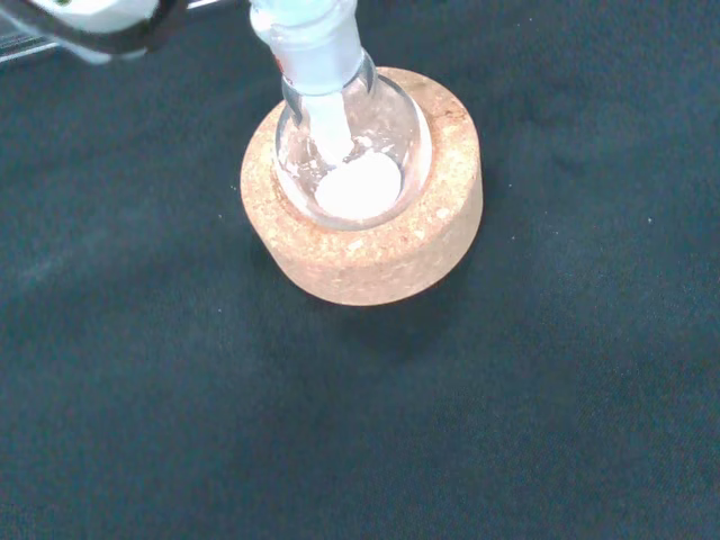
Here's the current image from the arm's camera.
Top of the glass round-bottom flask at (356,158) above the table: 6.5 centimeters
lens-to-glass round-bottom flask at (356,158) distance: 20.6 centimeters
